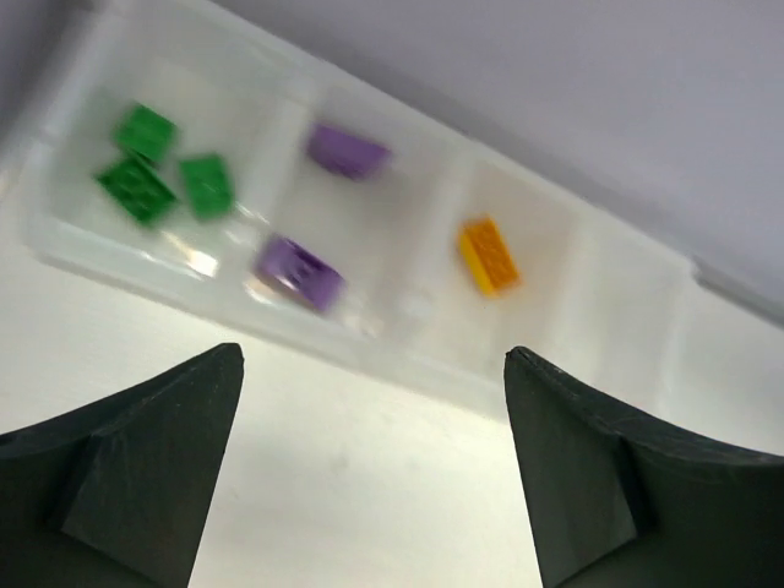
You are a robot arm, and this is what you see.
As a shutter curtain closes across the frame starting from the right, which is hidden last, the orange-yellow brick at (480, 244) or the green brick at (205, 174)?
Answer: the green brick
In a horizontally flipped copy of this photo, which side would the purple brick at (292, 268) be on compared with the orange-yellow brick at (480, 244), right or left?
Answer: right
Suppose the gripper picks items starting from the bottom of the frame and working up. Which of the green brick at (205, 174) or the purple brick at (292, 268) does it pick first?
Answer: the purple brick
